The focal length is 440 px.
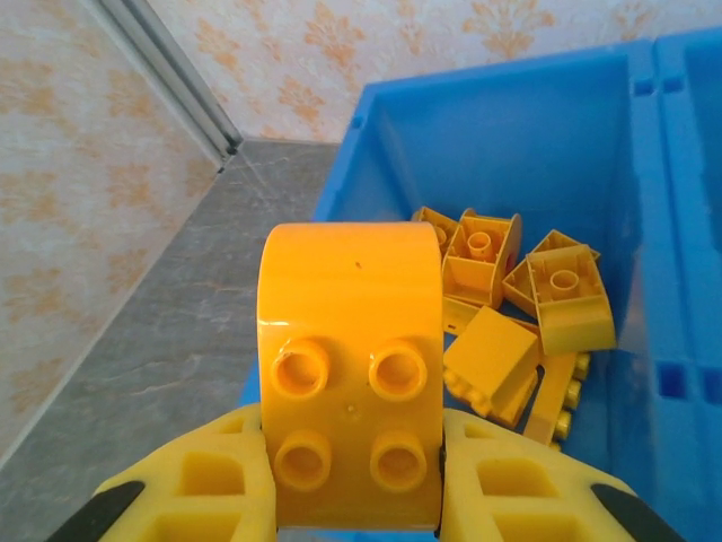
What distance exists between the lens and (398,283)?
7.4cm

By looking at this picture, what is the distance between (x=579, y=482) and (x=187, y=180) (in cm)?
54.8

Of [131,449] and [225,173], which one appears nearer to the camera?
[131,449]

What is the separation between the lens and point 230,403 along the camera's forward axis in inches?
12.28

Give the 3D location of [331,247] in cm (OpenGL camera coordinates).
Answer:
(-0.6, 0.3, -8.0)

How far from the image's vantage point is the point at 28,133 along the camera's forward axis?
392 millimetres

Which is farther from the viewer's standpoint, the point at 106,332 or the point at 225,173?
the point at 225,173

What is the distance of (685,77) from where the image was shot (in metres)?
0.189

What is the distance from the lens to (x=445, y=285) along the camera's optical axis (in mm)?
260

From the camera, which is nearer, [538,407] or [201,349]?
[538,407]

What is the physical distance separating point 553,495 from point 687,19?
284 millimetres

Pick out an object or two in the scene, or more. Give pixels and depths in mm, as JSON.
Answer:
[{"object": "central divider", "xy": [657, 169], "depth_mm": 168}]

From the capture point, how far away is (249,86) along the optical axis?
459 millimetres

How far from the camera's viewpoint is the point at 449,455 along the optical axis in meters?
0.071

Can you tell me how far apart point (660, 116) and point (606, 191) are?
0.261ft

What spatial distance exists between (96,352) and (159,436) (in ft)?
0.417

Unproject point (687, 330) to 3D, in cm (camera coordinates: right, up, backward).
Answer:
(9.9, -1.9, -13.4)

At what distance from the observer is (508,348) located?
0.697 ft
